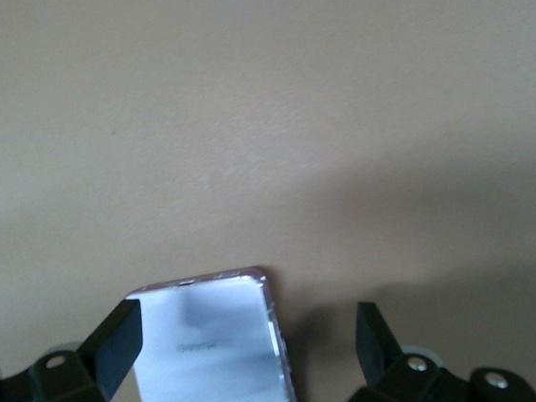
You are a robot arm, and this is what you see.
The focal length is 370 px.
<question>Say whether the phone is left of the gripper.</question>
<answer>Yes</answer>
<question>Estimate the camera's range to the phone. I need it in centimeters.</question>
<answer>About 16.5 cm from the camera.</answer>
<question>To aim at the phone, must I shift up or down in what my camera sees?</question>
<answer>Looks like down.</answer>
